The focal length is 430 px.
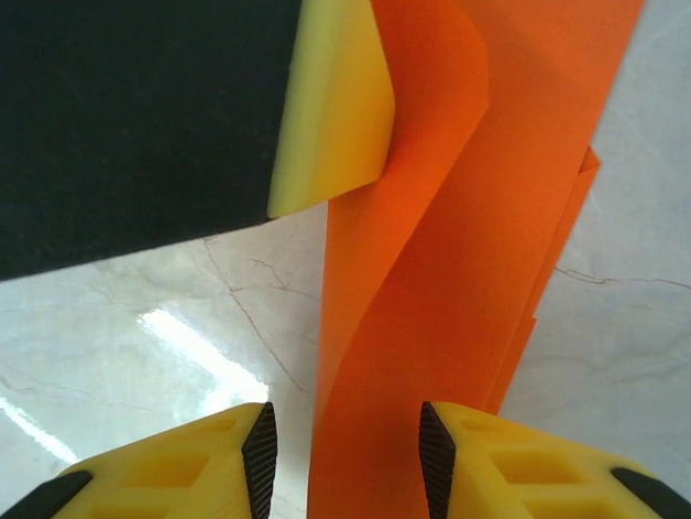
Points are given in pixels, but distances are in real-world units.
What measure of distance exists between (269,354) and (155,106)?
78 millimetres

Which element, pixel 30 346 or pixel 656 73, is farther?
pixel 30 346

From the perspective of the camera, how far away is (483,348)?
9.9 cm

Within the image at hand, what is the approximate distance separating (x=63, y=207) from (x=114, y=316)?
3.44 inches

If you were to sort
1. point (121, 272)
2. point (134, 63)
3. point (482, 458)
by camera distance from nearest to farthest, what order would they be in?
point (134, 63), point (482, 458), point (121, 272)

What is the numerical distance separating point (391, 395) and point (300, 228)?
0.045m

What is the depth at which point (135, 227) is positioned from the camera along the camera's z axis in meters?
0.043

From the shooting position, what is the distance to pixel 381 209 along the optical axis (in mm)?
92

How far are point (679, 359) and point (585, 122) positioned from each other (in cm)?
5.5

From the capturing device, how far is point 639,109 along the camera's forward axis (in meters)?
0.093

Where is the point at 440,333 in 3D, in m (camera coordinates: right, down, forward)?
(0.022, 0.017, 0.100)

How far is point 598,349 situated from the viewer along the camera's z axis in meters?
0.096

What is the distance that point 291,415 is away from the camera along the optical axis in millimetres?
109

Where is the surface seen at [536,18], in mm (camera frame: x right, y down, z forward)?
(41, -52, 93)

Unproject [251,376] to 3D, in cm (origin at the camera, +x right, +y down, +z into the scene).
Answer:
(-2.4, 3.0, 11.0)

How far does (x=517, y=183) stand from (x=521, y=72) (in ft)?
0.079

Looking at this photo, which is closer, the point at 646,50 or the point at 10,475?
the point at 646,50

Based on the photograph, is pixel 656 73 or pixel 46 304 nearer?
pixel 656 73

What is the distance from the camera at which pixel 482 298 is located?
9.9 cm

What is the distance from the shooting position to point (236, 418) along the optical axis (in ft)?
0.268

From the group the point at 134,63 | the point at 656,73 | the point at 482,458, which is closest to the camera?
the point at 134,63

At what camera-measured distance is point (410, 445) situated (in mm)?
103

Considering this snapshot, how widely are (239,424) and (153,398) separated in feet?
0.164
